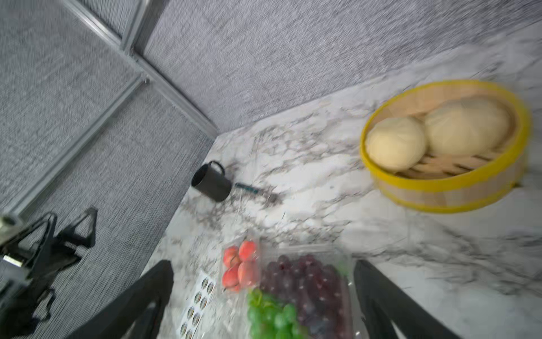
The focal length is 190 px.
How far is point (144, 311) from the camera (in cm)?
7.6
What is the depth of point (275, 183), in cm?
49.7
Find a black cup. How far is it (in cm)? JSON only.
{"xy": [209, 181], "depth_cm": 55.7}
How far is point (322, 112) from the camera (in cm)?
53.1
